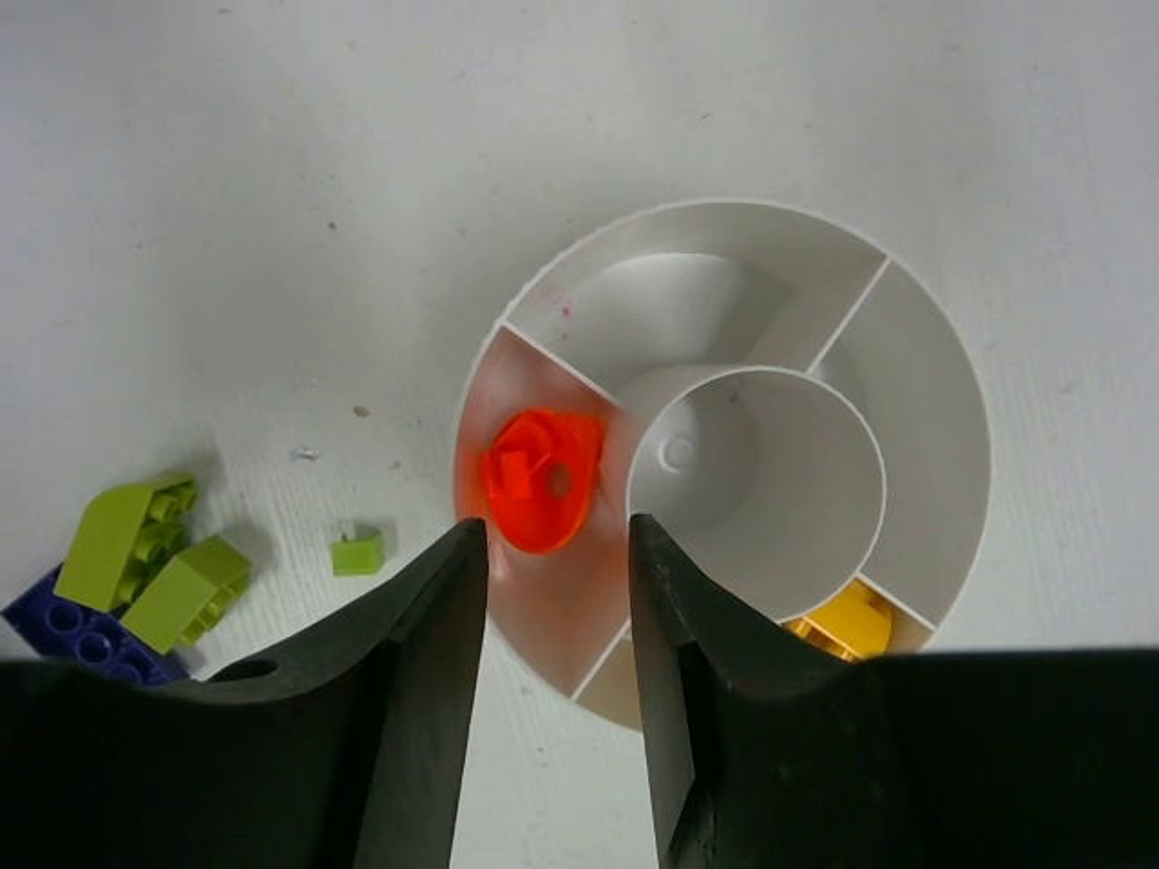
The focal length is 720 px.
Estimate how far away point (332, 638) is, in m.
0.085
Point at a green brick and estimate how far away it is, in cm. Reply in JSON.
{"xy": [183, 605], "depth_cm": 24.6}
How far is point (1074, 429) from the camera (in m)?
0.293
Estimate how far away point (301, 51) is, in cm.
26.0
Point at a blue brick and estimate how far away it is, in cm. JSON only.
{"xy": [62, 629], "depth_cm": 26.3}
